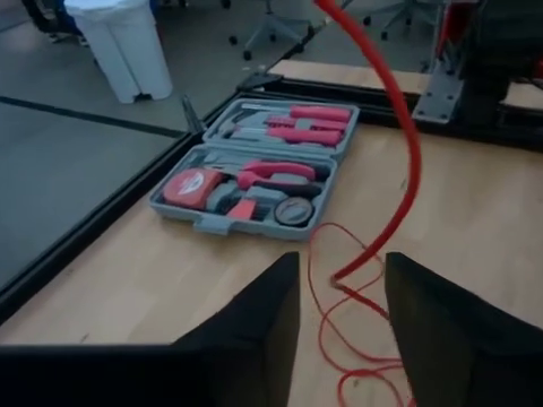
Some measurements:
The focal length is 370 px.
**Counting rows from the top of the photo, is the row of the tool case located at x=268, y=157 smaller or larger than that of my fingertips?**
smaller

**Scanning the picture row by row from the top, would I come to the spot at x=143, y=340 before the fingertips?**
no

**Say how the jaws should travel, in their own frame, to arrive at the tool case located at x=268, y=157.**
left: 6.5 centimeters, down: 4.6 centimeters and forward: 36.7 centimeters

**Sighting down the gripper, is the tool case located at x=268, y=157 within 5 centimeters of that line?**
no

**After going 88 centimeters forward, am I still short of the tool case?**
no

